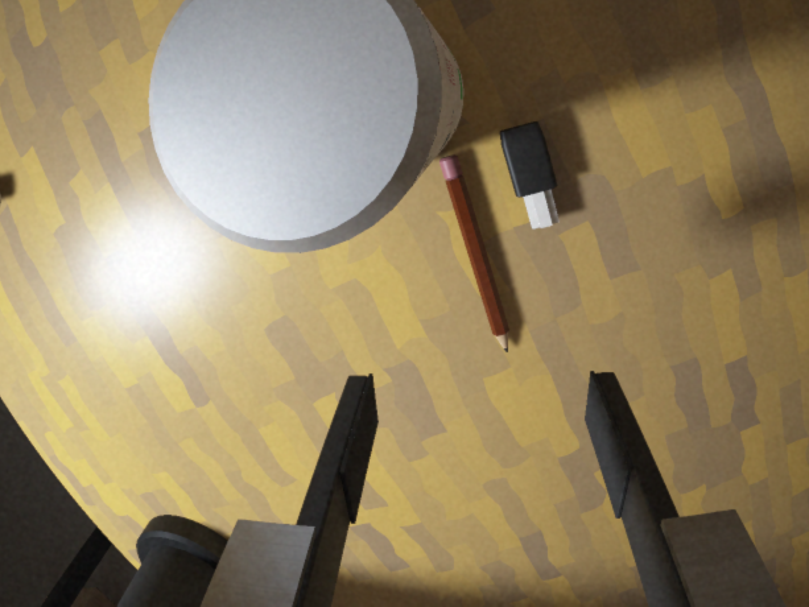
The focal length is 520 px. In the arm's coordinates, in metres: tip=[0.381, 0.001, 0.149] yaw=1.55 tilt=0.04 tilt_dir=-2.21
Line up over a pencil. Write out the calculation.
Pencil: pixel (475, 247)
Spot straight below the gripper: (482, 288)
Error right in the image: about -0.003 m
Error up in the image: about 0.018 m
Image right, in the arm's axes = (cos(yaw), sin(yaw)) = (cos(1.55), sin(1.55)) = (0.021, 1.000)
Image up, in the arm's axes = (-sin(yaw), cos(yaw)) = (-1.000, 0.021)
Move = error right * image right + error up * image up = -0.003 * (0.021, 1.000) + 0.018 * (-1.000, 0.021) = (-0.018, -0.003) m
New position = tip + move = (0.381, 0.001) + (-0.018, -0.003) = (0.363, -0.002) m
Distance to move = sqrt((-0.018)^2 + (-0.003)^2) = 0.018 m
Lined up already (within 0.02 m)? 0.018 < 0.02, so yes
